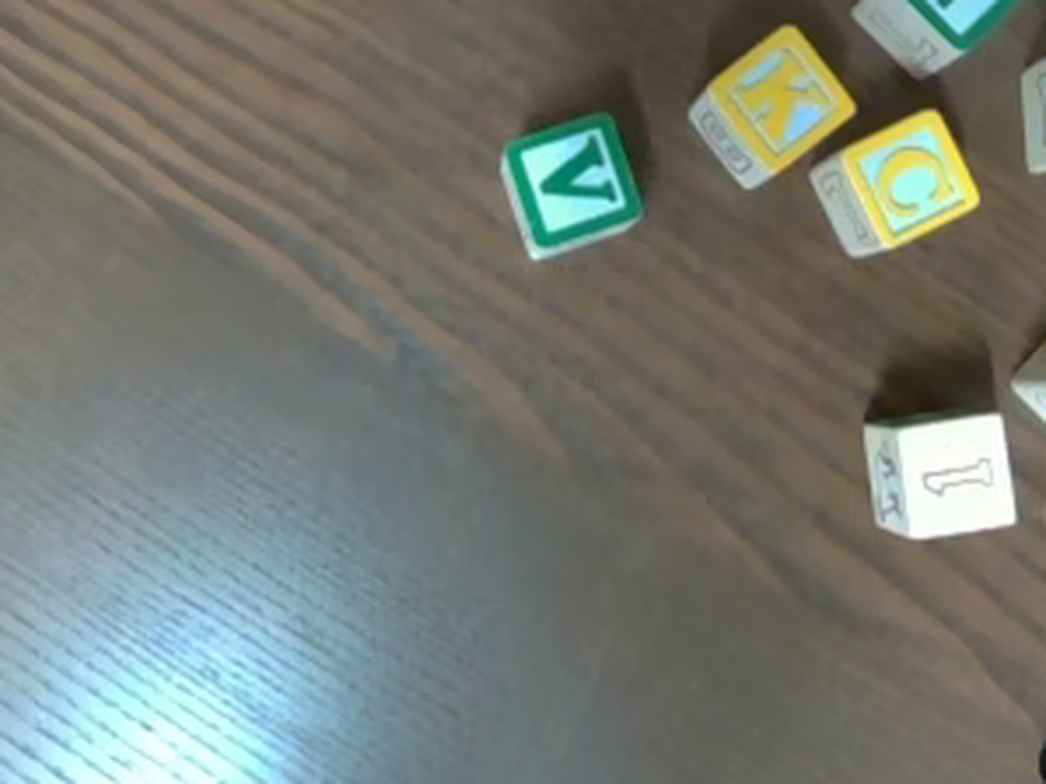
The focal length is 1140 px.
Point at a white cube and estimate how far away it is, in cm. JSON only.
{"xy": [939, 460], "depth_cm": 30.3}
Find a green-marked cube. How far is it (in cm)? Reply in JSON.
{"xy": [571, 190], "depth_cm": 30.2}
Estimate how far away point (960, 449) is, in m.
0.30
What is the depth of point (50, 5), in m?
0.33
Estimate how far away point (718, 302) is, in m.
0.33
